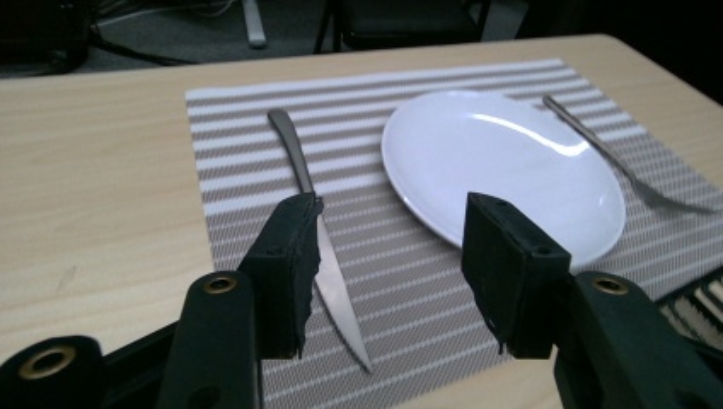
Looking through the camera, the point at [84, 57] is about 138.1 centimetres away.
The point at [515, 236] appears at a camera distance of 7.9 centimetres.
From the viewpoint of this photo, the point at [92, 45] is 143.5 centimetres away.
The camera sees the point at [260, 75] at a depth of 37.1 centimetres.
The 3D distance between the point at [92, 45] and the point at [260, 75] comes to 150.9 centimetres.
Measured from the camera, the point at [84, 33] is 135.1 centimetres away.
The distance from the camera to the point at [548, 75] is 44.7 centimetres.
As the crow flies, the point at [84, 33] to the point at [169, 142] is 148.2 centimetres.
